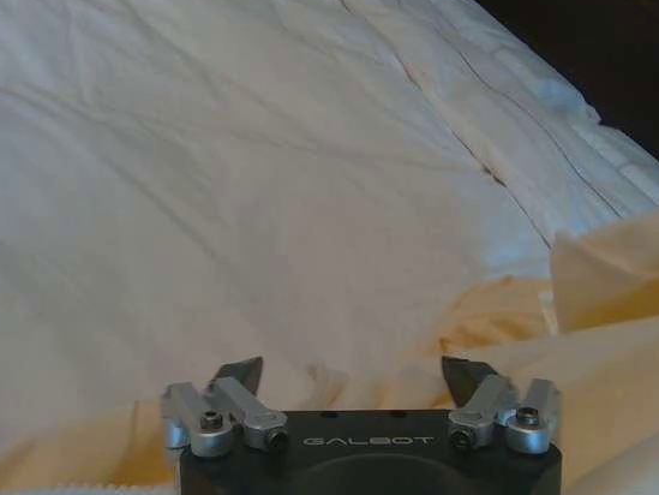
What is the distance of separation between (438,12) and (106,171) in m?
1.362

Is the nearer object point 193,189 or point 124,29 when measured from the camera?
point 193,189

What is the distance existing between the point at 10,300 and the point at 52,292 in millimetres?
21

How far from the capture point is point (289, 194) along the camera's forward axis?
455 millimetres

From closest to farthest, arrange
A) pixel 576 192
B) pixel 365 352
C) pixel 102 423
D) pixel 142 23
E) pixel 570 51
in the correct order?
1. pixel 102 423
2. pixel 365 352
3. pixel 142 23
4. pixel 576 192
5. pixel 570 51

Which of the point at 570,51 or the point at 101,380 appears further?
the point at 570,51

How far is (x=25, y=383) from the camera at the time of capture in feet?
0.739

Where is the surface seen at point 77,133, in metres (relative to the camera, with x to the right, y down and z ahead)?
(-0.191, -0.086, 0.358)

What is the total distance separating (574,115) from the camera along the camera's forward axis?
159.5 cm

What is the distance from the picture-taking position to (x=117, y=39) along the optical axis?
47.2 centimetres

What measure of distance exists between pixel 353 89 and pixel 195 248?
46.4 cm

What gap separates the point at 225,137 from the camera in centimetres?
46.8

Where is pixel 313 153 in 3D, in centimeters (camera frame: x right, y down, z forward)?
(-1.8, -10.6, 53.5)

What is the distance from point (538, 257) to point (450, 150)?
22.8cm

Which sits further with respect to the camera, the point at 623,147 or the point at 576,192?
the point at 623,147

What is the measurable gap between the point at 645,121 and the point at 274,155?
5.104ft

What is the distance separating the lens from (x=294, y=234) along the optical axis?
416 millimetres

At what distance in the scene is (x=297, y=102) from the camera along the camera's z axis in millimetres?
603

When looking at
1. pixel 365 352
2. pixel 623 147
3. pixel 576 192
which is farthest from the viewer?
pixel 623 147

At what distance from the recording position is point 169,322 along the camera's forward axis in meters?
0.291

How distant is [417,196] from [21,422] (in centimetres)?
47.3

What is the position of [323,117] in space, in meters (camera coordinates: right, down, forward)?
(-0.008, -0.167, 0.611)

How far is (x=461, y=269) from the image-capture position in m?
0.519
